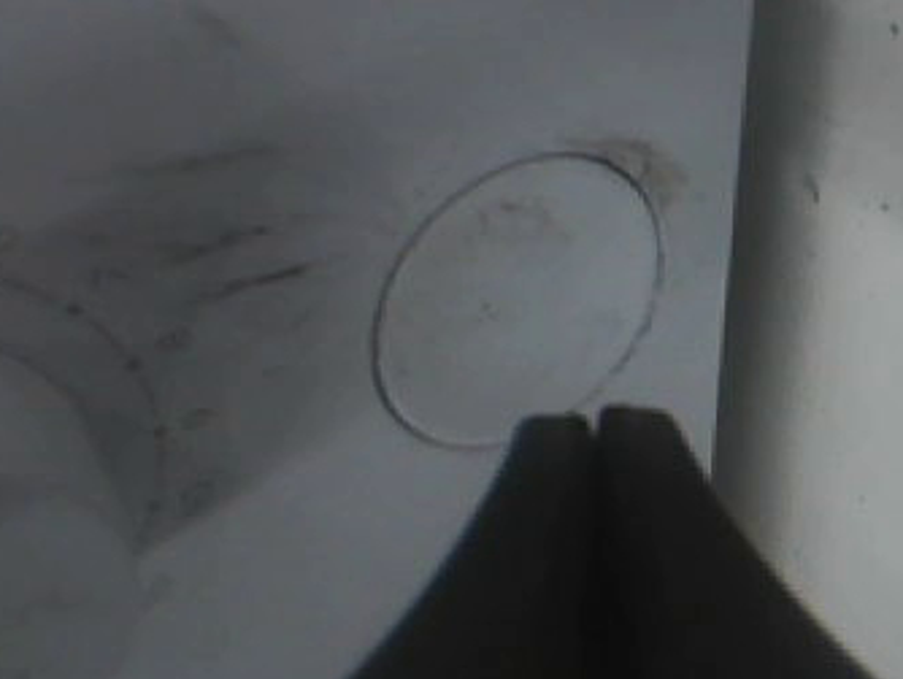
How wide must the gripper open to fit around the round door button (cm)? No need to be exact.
Roughly 4 centimeters.

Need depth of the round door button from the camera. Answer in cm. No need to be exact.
Roughly 15 centimeters.

